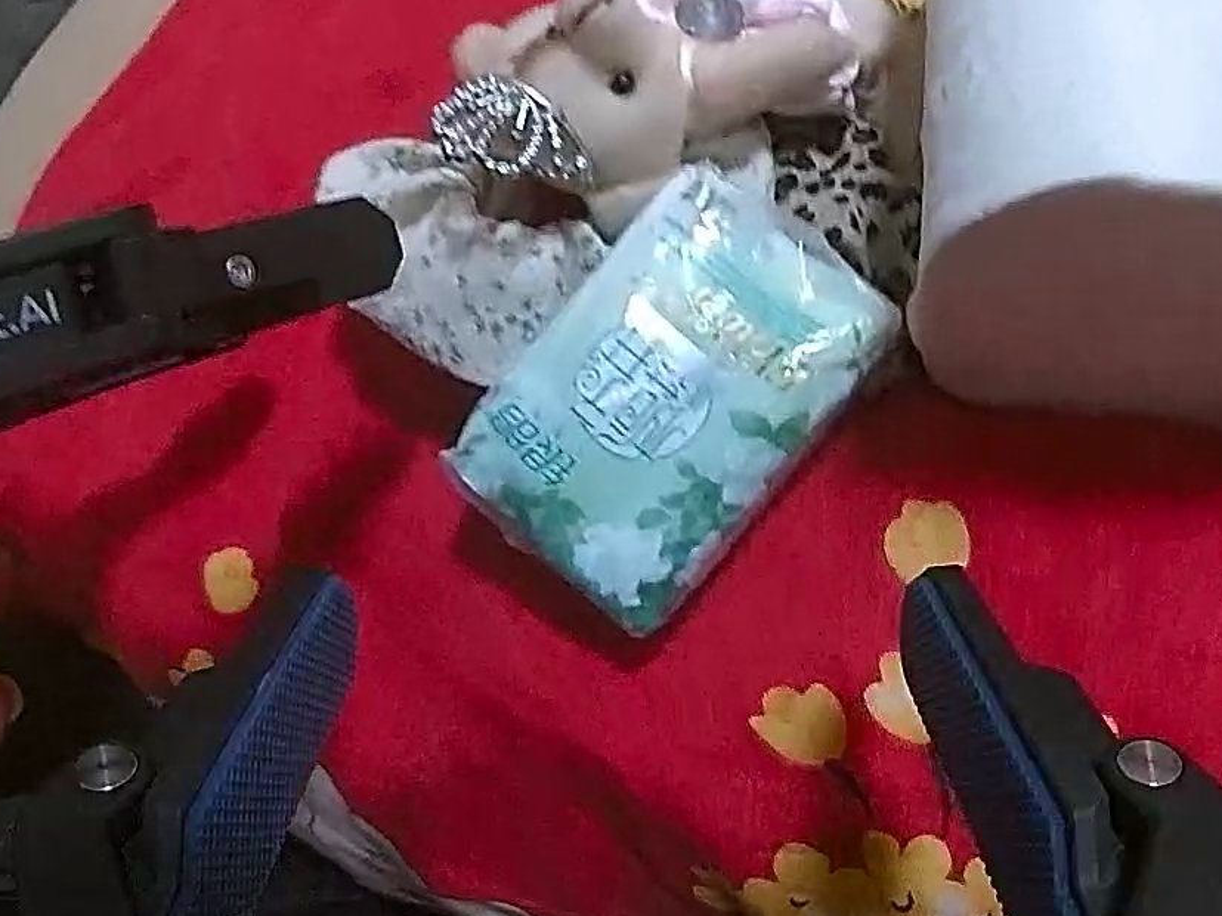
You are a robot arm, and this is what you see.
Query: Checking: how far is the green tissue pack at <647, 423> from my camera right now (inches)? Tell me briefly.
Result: In this image, the depth of the green tissue pack at <647, 423> is roughly 6.3in.
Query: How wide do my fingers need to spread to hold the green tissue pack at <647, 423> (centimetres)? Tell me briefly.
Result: The real width of the green tissue pack at <647, 423> is roughly 5.1cm.
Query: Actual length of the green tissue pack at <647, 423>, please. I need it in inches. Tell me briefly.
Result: Measured along its longest side, the green tissue pack at <647, 423> is about 3.0in.
